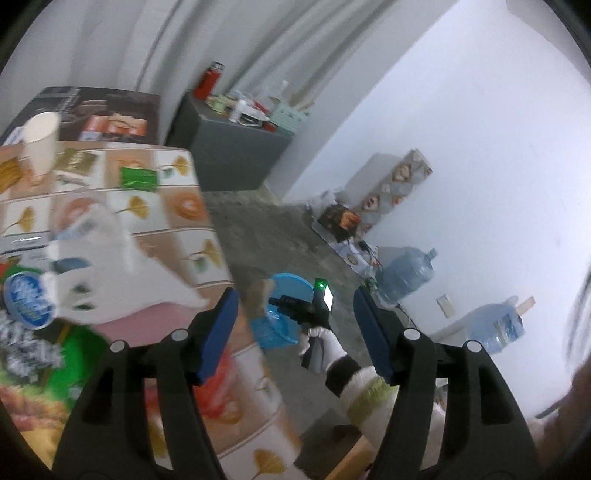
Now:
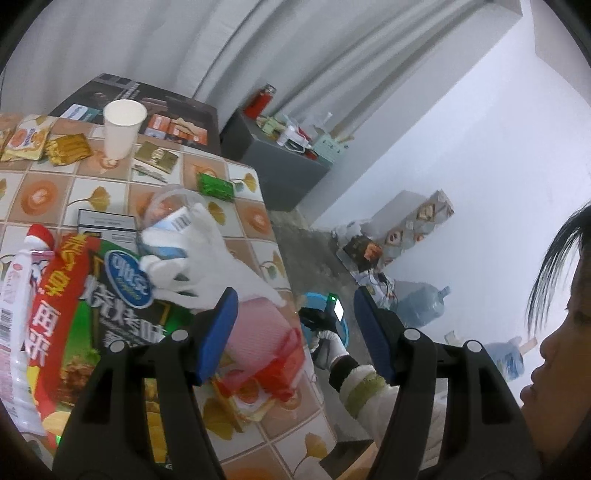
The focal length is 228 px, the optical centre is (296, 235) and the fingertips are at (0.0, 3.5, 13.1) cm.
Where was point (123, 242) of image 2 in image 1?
[39, 260]
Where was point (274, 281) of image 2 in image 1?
[203, 274]
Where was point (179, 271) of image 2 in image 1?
[78, 283]
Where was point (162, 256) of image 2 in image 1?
[62, 269]
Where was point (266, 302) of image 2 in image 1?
[168, 308]
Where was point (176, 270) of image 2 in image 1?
[74, 282]
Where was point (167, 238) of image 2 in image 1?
[68, 248]
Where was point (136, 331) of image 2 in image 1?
[33, 353]
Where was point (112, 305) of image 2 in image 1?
[12, 328]
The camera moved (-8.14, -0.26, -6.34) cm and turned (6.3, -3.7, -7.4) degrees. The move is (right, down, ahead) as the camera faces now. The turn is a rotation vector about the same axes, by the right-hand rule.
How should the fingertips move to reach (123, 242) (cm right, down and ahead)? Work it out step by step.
Match in image 1: (39, 260)
Lens distortion: too large to triangulate
Depth by eye ≈ 19.8 cm
Right of the camera ≈ -19.1 cm
Down from the camera ≈ 0.8 cm
Offset = (right, down, depth) − fingertips = (-19.1, 0.8, 19.8) − (0.0, 3.5, 13.1) = (-19.1, -2.7, 6.7) cm
Between the fingers? no
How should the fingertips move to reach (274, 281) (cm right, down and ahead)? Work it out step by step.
Match in image 1: (203, 274)
Lens distortion: too large to triangulate
Depth by eye ≈ 35.8 cm
Right of the camera ≈ -3.6 cm
Down from the camera ≈ 7.4 cm
Offset = (right, down, depth) − fingertips = (-3.6, 7.4, 35.8) − (0.0, 3.5, 13.1) = (-3.6, 3.9, 22.7) cm
Between the fingers? no
